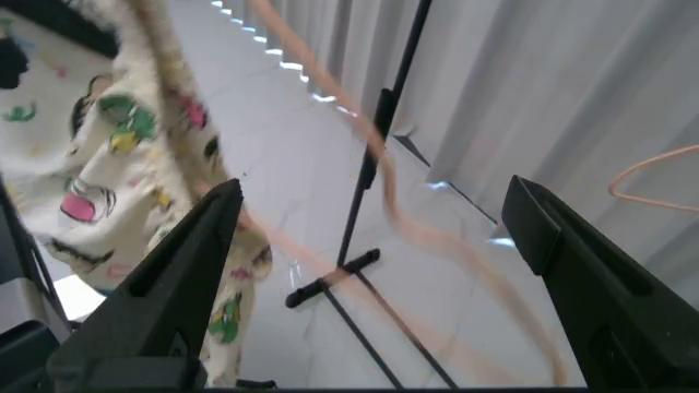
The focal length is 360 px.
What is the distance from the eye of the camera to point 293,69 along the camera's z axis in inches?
89.70

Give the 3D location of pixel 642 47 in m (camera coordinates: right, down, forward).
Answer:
(0.842, -0.428, 0.985)

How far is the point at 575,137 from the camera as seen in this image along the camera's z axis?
3.944ft

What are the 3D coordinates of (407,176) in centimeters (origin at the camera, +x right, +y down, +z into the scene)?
(30.4, -10.7, 174.7)

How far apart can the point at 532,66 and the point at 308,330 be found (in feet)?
3.905

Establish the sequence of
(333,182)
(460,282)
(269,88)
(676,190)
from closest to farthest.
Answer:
1. (676,190)
2. (460,282)
3. (333,182)
4. (269,88)

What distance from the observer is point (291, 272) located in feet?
4.149

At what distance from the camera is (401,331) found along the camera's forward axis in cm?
117.8

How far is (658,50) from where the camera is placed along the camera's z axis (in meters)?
0.962

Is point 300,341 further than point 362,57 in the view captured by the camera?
No

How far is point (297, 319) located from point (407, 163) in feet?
3.273

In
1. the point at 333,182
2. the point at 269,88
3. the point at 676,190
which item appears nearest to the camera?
the point at 676,190

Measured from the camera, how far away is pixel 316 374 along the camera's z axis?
1039mm

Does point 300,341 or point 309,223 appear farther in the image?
point 309,223

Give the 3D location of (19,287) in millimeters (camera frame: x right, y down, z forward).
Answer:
(-295, 81, 314)

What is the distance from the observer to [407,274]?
4.415ft

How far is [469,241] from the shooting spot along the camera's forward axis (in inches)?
59.51

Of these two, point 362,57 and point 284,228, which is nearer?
point 284,228

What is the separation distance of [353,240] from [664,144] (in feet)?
3.428

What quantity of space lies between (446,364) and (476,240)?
0.580m

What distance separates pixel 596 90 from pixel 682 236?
511mm

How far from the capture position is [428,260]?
1408 millimetres

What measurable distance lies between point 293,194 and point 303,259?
33.4cm
